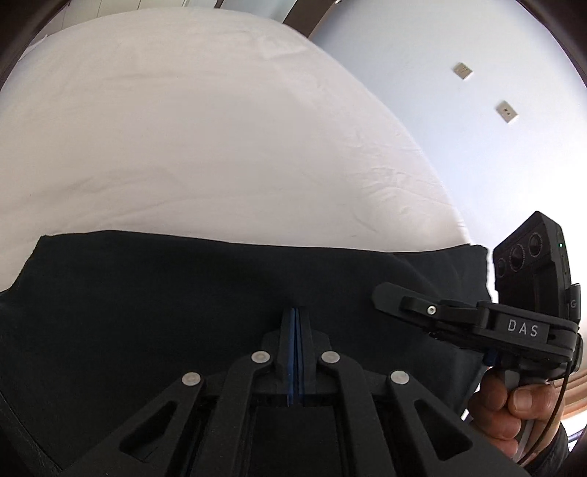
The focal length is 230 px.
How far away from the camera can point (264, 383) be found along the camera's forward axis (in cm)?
7.4

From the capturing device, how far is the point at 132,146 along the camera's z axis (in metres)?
0.168

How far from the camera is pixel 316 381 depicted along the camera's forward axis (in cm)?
7.1

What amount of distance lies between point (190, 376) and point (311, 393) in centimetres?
4.5

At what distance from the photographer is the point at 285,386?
0.236ft

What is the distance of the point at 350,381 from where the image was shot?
2.59 inches

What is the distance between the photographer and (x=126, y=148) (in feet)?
0.540

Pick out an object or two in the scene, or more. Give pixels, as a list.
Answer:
- black pants (183, 312)
- white bed (201, 128)

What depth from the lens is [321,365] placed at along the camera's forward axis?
76 mm

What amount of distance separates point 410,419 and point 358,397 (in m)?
0.019

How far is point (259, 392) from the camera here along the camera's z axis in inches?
2.77

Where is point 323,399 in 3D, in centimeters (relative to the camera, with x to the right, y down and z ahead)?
(1.1, 5.2, 6.8)

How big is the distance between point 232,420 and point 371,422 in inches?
1.51

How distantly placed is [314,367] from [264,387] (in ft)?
0.066

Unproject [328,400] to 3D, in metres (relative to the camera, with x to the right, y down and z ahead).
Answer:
(0.013, 0.053, 0.068)
